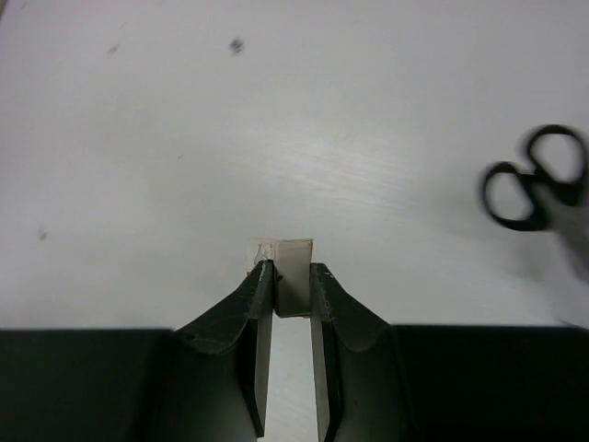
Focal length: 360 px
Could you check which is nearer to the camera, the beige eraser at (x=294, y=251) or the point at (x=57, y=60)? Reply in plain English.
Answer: The beige eraser at (x=294, y=251) is closer.
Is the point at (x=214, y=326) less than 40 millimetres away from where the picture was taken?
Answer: nope
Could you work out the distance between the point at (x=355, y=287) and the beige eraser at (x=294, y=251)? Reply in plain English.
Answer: About 202 millimetres apart.
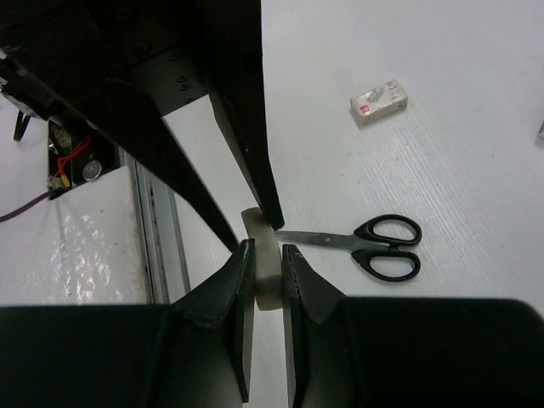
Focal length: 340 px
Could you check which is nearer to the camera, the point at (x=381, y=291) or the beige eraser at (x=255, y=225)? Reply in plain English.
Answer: The beige eraser at (x=255, y=225) is closer.
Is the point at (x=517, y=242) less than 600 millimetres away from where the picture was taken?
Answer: yep
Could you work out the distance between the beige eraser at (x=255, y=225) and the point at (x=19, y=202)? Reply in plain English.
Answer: About 473 millimetres apart.
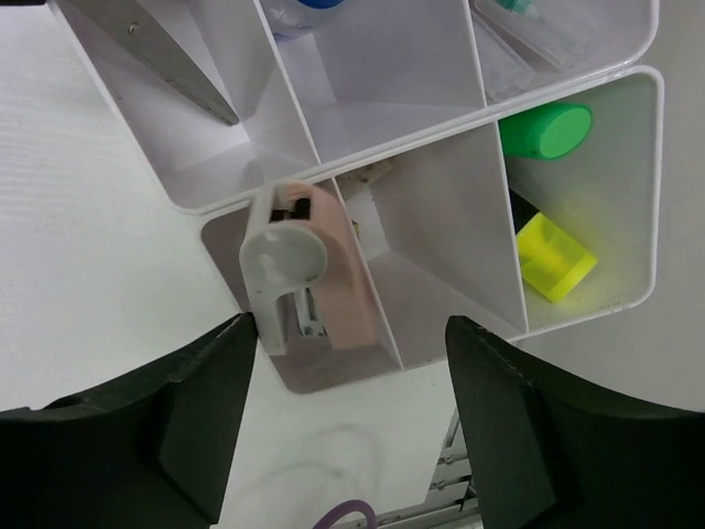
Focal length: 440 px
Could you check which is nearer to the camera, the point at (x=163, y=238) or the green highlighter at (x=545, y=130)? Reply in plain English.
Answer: The green highlighter at (x=545, y=130) is closer.
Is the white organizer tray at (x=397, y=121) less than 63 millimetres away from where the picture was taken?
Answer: nope
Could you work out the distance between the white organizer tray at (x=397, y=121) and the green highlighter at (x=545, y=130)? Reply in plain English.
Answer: About 48 millimetres apart.
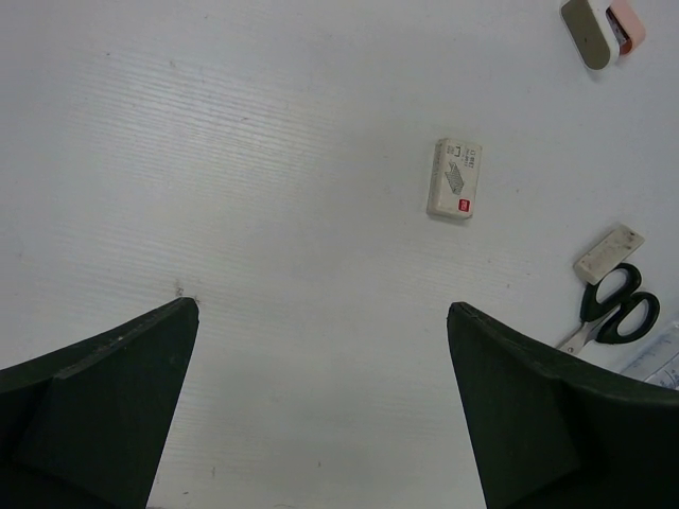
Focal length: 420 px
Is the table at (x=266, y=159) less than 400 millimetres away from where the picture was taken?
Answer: yep
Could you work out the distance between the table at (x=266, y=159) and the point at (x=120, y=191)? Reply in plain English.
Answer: About 97 millimetres apart.
